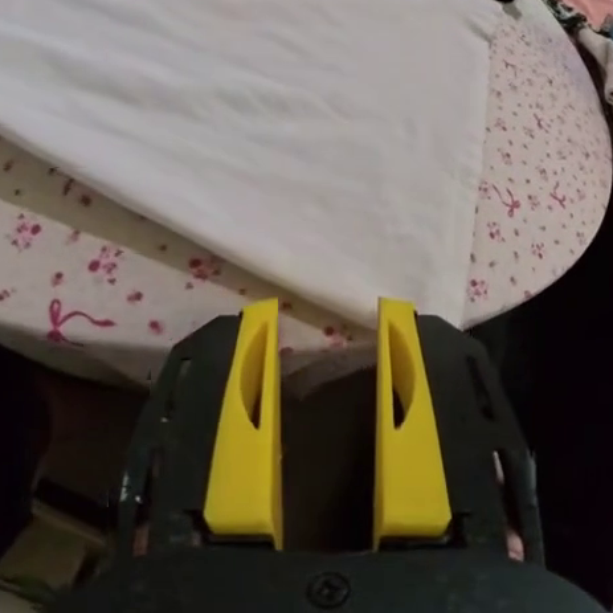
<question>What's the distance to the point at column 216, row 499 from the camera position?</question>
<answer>That's 6.3 cm.</answer>
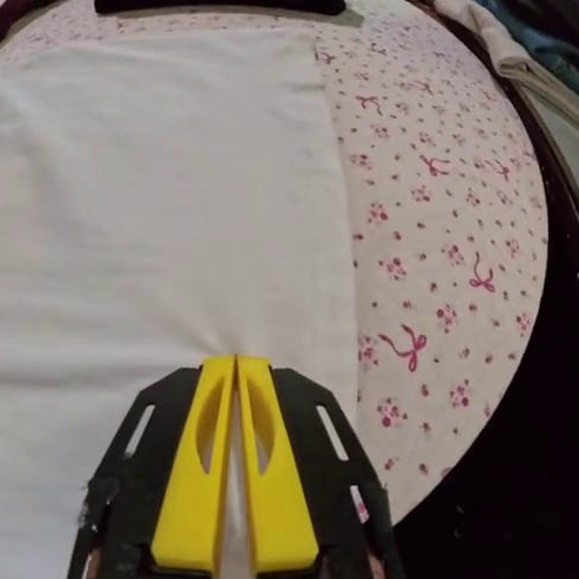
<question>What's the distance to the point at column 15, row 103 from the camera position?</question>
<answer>That's 27.5 cm.</answer>
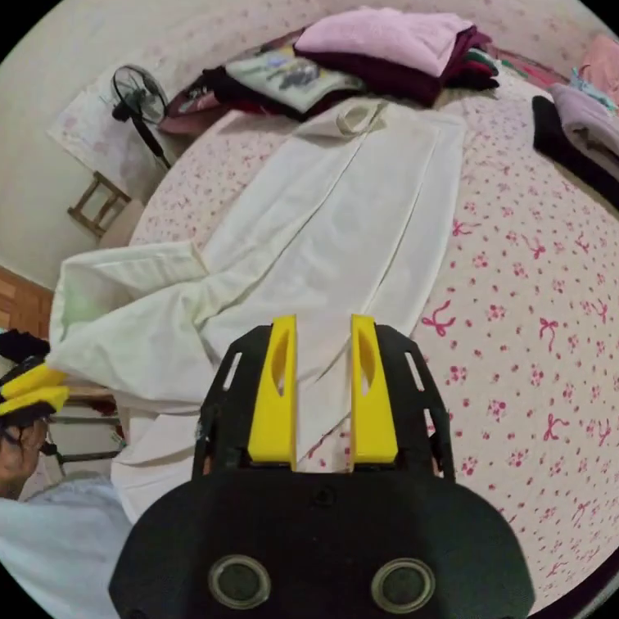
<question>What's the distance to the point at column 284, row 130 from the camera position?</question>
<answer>That's 37.2 cm.</answer>
